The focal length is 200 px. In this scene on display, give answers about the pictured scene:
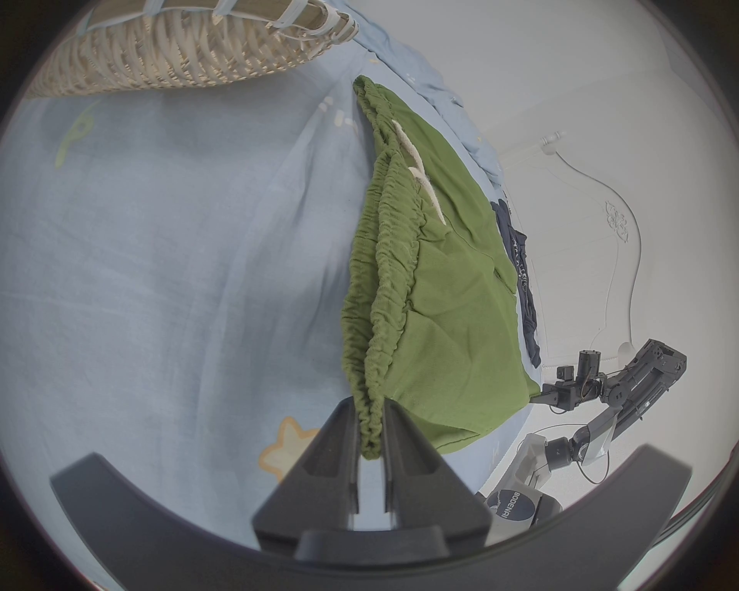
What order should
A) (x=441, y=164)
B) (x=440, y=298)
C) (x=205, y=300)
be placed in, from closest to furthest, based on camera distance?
(x=205, y=300) < (x=440, y=298) < (x=441, y=164)

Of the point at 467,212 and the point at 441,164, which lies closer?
the point at 441,164

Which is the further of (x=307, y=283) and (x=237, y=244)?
(x=307, y=283)

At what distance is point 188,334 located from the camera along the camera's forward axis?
0.195 feet

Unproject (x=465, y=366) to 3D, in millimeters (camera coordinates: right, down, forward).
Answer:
(61, 45, 116)

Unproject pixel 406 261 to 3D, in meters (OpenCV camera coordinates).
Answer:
(0.020, -0.018, 0.104)

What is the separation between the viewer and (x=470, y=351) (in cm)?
12.0

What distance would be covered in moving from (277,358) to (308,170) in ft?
0.365

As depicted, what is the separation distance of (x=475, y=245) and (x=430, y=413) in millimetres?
230

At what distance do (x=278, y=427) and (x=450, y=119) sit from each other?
82.7 cm

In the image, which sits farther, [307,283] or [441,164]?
[441,164]

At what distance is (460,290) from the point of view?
120 mm

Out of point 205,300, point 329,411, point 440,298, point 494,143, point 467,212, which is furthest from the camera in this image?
point 494,143

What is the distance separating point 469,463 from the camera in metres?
0.167

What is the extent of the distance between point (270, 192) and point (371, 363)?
0.331ft

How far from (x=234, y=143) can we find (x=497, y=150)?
70.77 inches

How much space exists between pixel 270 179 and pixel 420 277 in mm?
100

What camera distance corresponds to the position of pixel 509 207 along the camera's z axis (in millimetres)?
941

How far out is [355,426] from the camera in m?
0.069

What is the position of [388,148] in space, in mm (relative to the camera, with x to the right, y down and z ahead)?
(14, -107, 125)

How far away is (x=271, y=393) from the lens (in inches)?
3.00

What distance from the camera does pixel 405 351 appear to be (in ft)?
0.334

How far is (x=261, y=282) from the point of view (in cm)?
8.4
